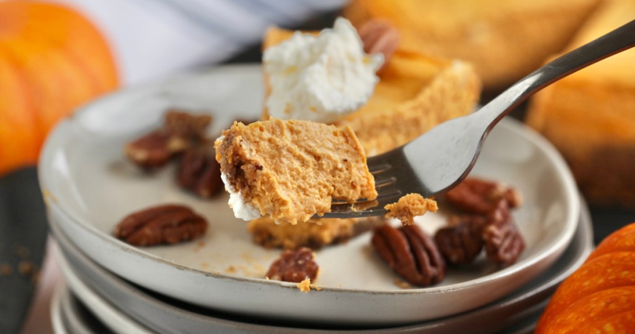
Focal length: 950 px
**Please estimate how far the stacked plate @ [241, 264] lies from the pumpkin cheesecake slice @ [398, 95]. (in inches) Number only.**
3.6

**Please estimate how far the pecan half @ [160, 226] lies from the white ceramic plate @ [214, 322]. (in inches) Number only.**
2.2

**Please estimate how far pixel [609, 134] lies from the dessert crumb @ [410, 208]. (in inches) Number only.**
7.4

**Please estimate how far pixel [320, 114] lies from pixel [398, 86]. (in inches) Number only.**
2.4

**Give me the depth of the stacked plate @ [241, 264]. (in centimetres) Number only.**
30.9

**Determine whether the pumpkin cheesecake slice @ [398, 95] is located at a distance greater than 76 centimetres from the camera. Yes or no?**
no

